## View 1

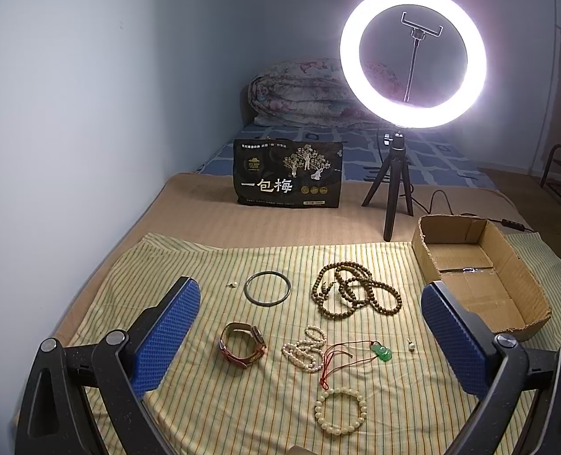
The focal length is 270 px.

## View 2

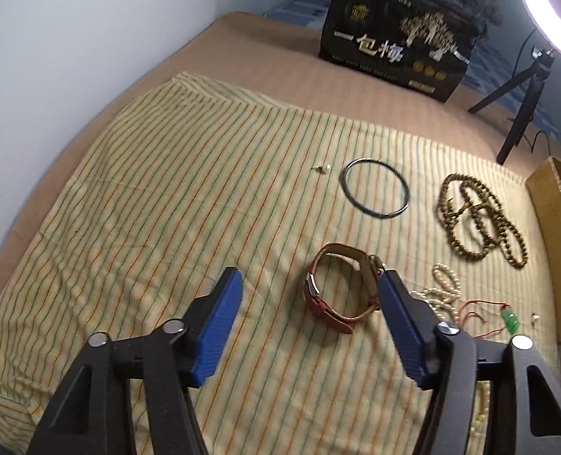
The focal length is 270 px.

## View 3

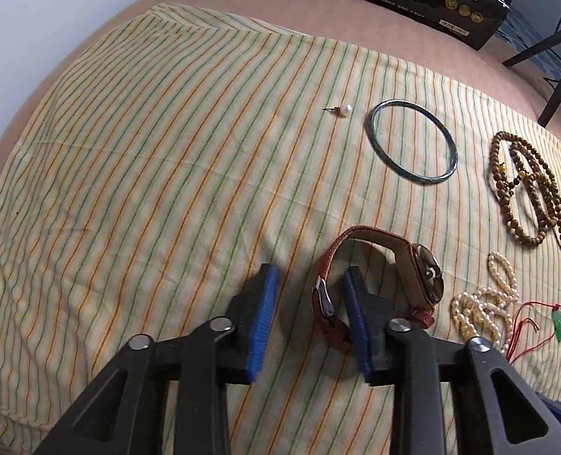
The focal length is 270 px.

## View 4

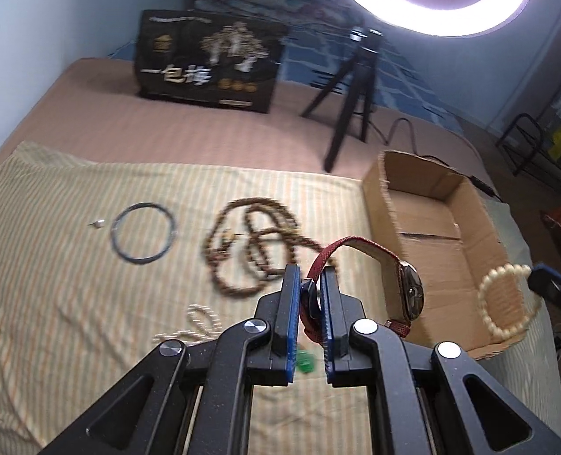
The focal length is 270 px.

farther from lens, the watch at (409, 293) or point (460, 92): point (460, 92)
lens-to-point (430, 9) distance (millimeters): 201
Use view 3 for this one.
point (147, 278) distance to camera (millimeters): 118
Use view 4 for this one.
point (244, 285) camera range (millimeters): 248
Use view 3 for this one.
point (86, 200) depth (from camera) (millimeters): 126
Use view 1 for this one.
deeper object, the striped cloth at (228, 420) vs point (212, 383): point (212, 383)
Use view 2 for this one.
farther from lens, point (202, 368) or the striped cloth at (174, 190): striped cloth at (174, 190)
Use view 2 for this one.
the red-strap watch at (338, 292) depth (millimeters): 191
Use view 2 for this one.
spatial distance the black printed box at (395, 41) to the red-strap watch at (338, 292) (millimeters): 370
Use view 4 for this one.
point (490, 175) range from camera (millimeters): 1206
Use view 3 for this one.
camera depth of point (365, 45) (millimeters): 197
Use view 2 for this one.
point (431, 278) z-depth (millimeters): 200
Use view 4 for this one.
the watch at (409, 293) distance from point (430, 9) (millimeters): 311
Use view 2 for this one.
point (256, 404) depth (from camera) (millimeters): 148
